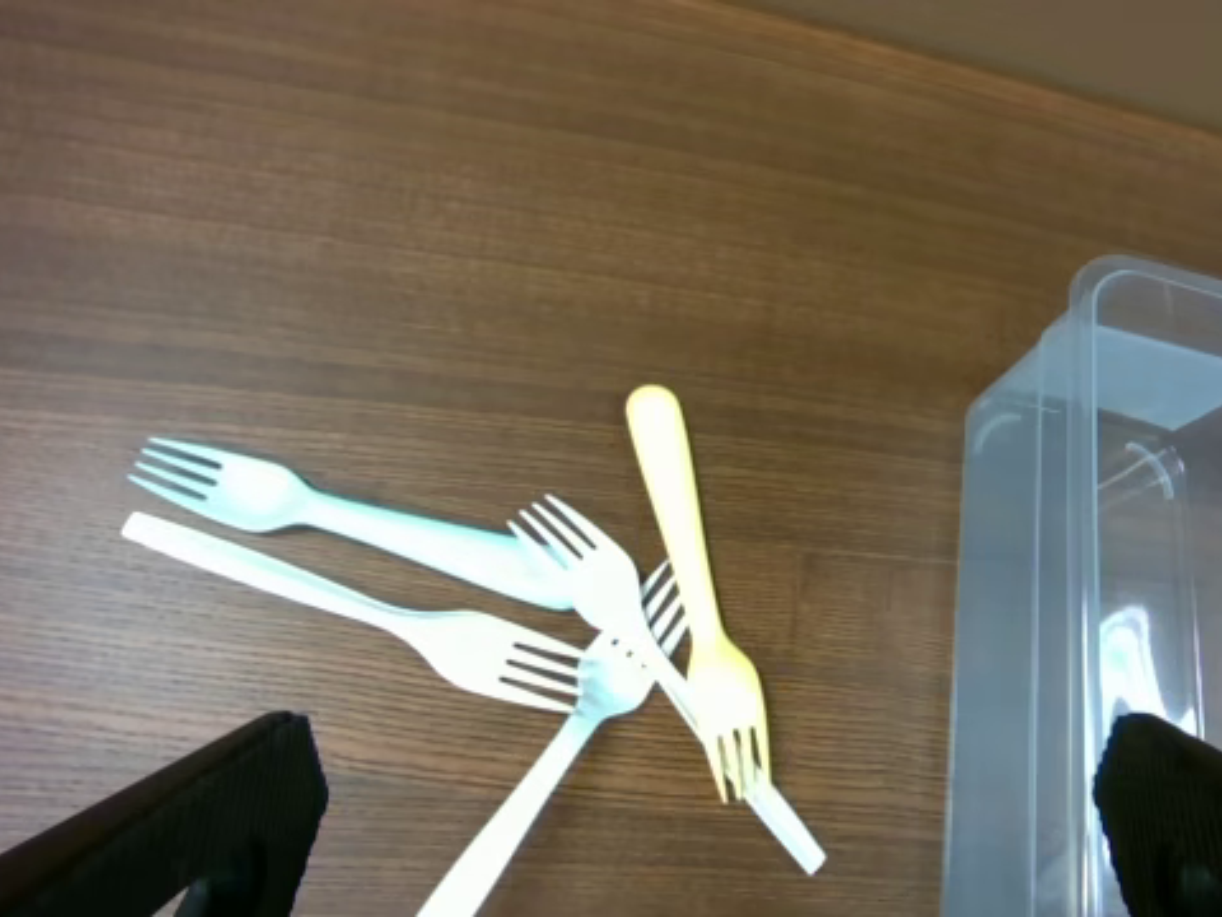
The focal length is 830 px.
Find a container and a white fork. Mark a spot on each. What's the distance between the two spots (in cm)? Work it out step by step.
Container: at (1187, 434), depth ≈ 37.5 cm
White fork: at (497, 658), depth ≈ 29.0 cm
Difference across the image ≈ 30.3 cm
Depth difference = 37.5 - 29.0 = 8.5 cm
Distance = √(difference across the image² + depth difference²) = √(30.3² + 8.5²) = 31.5 cm
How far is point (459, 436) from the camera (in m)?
0.319
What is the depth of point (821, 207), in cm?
39.2
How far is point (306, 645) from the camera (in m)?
0.283
